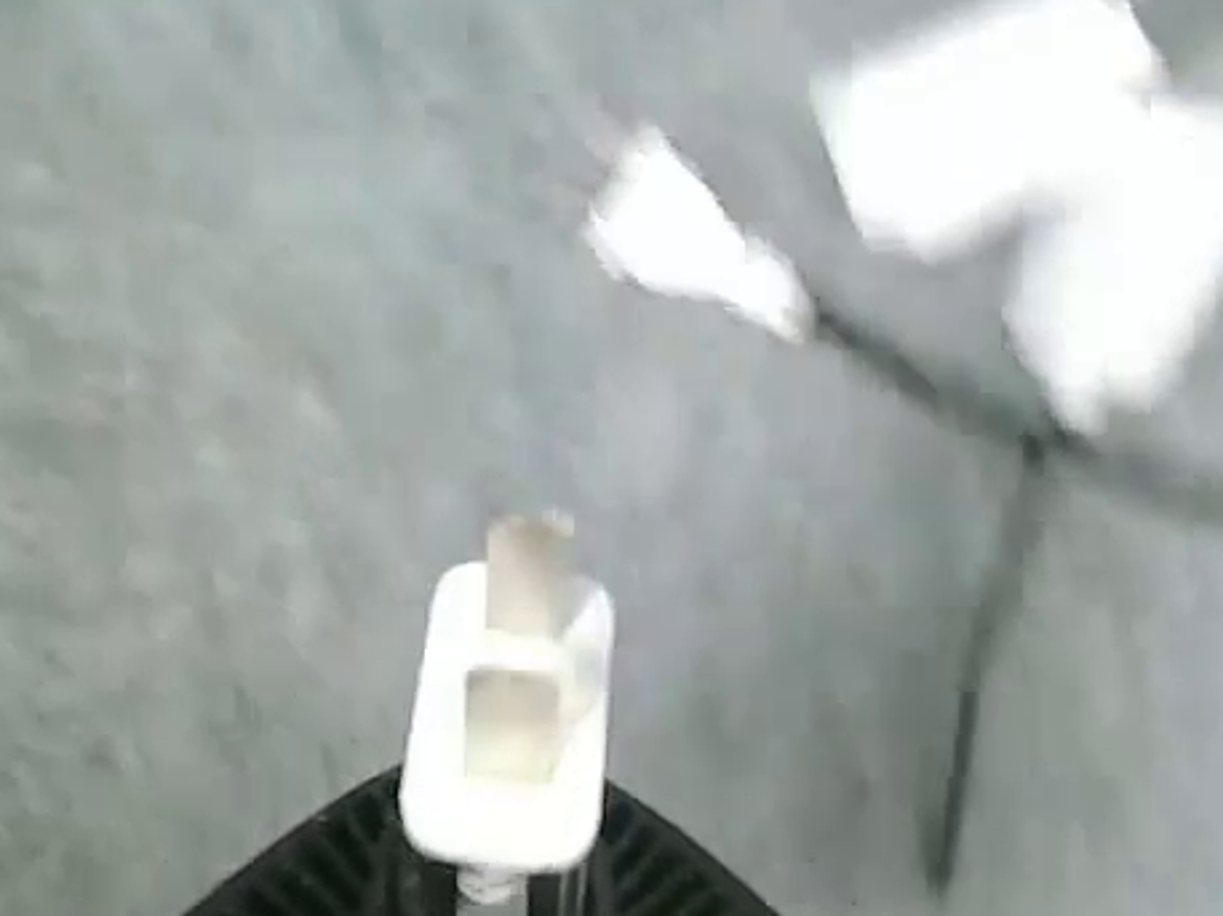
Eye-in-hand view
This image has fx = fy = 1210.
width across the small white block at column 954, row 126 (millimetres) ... 41
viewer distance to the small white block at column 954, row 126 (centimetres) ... 23.6
